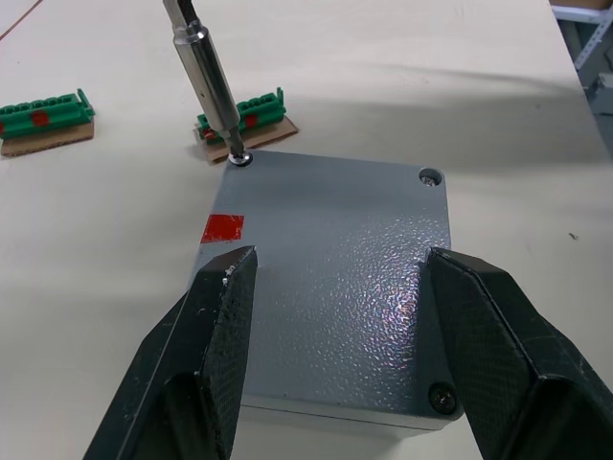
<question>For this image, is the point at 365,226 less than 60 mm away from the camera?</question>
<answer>no</answer>
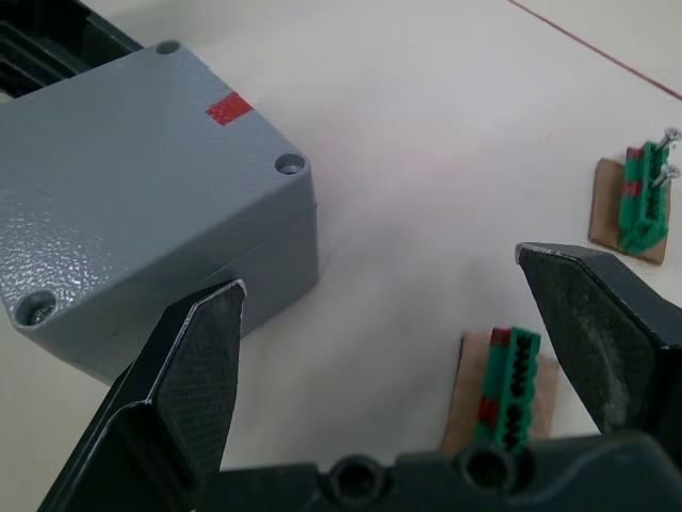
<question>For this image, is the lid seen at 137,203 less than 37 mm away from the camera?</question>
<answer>no</answer>
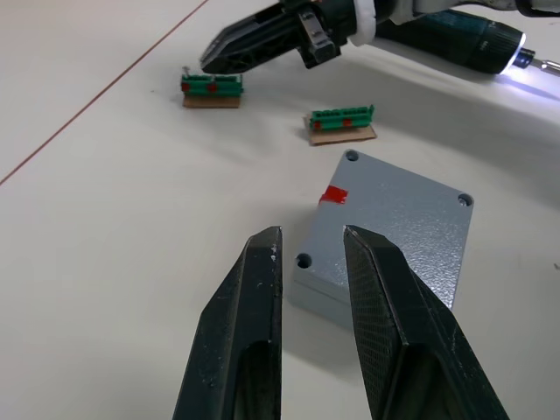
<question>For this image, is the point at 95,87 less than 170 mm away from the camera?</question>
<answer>no</answer>
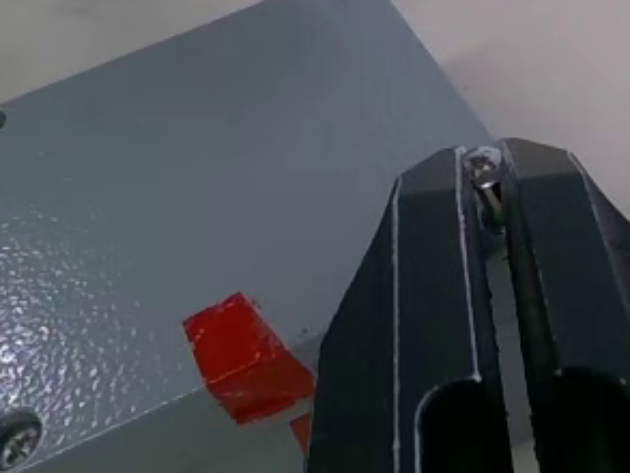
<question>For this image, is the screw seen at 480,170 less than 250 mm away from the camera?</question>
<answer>yes</answer>
